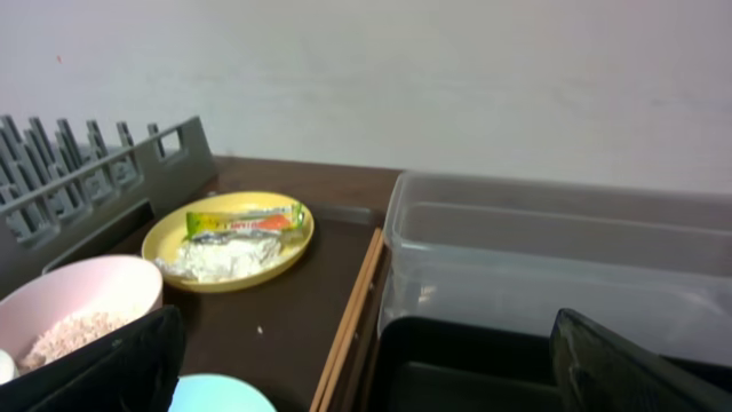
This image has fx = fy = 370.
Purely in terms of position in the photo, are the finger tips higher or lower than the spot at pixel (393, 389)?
Higher.

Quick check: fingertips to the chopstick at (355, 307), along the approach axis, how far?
About 198 millimeters.

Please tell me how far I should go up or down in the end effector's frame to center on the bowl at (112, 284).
Down by 131 millimeters.

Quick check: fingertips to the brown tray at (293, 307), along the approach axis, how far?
About 200 millimeters.

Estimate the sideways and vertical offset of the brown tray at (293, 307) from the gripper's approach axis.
Left by 65 millimeters and down by 158 millimeters.

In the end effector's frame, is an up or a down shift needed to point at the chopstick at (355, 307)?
Down.

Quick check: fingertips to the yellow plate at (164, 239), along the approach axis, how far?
About 293 millimeters.

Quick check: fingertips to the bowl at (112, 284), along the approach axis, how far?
About 196 millimeters.

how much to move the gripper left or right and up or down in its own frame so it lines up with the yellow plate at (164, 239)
Left by 229 millimeters and down by 141 millimeters.

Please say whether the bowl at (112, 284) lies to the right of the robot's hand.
No.

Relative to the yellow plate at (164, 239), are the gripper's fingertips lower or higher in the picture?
Lower.

